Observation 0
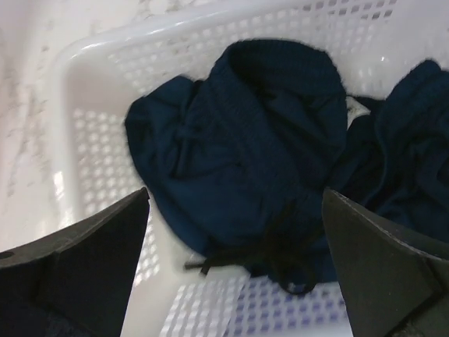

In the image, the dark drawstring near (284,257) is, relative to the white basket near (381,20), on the left.
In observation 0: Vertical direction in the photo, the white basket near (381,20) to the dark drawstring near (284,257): down.
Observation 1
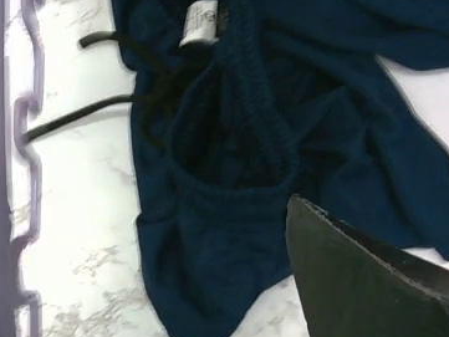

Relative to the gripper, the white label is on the right.
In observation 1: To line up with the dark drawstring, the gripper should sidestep right.
